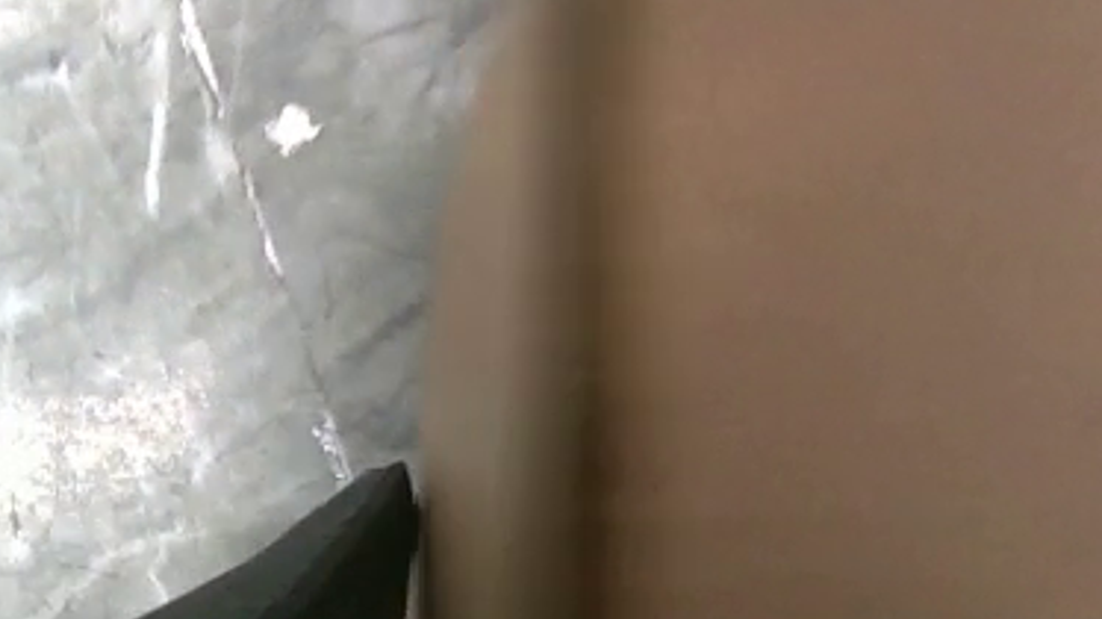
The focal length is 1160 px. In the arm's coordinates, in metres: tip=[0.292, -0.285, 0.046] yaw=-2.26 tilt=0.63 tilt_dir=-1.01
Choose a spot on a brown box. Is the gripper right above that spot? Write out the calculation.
Brown box: at (997, 269)
Where the gripper would land: (519, 410)
Offset right in the picture ≈ 0.019 m
Offset up in the picture ≈ 0.043 m
Picture right, in the arm's axes = (cos(yaw), sin(yaw)) = (cos(-2.26), sin(-2.26)) = (-0.636, -0.772)
Picture up, in the arm's axes = (-sin(yaw), cos(yaw)) = (0.772, -0.636)
Move = offset right × picture right + offset up × picture up = 0.019 × (-0.636, -0.772) + 0.043 × (0.772, -0.636) = (0.021, -0.042) m
New position = tip + move = (0.292, -0.285) + (0.021, -0.042) = (0.313, -0.327) m
Length of the move = √(0.021² + (-0.042)²) = 0.047 m
Lined up (within 0.02 m)? 0.047 ≥ 0.02, so no
